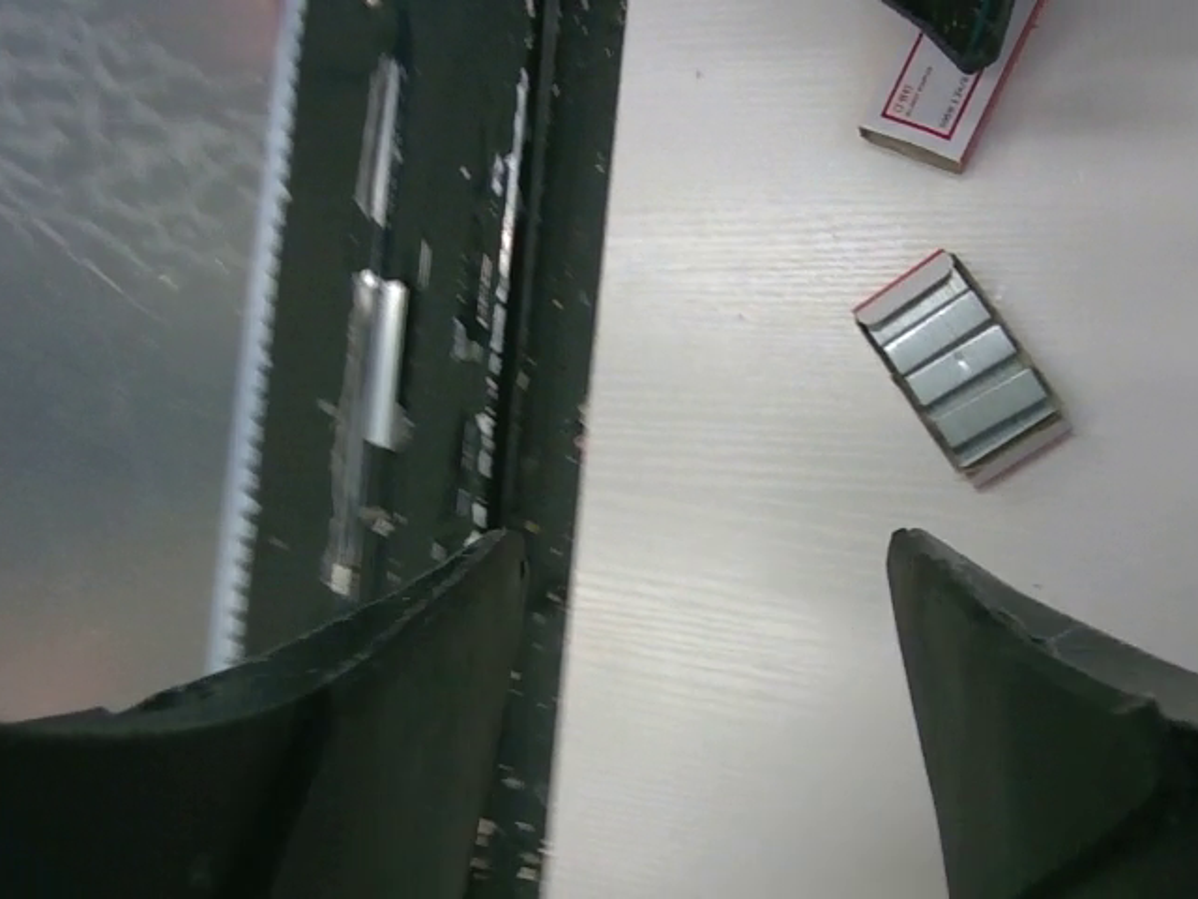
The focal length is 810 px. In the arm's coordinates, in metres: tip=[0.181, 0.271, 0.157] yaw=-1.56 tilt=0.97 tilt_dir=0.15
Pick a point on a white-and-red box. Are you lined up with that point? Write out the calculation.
White-and-red box: at (923, 122)
Spot straight below the gripper: (794, 526)
Offset right in the image: about 0.050 m
Offset up in the image: about 0.143 m
Image right, in the arm's axes = (cos(yaw), sin(yaw)) = (cos(-1.56), sin(-1.56)) = (0.011, -1.000)
Image up, in the arm's axes = (-sin(yaw), cos(yaw)) = (1.000, 0.011)
Move = offset right * image right + offset up * image up = 0.050 * (0.011, -1.000) + 0.143 * (1.000, 0.011) = (0.144, -0.048) m
New position = tip + move = (0.181, 0.271) + (0.144, -0.048) = (0.325, 0.223) m
Length of the move = sqrt(0.144^2 + (-0.048)^2) = 0.152 m
Lined up (within 0.02 m)? 0.152 >= 0.02, so no
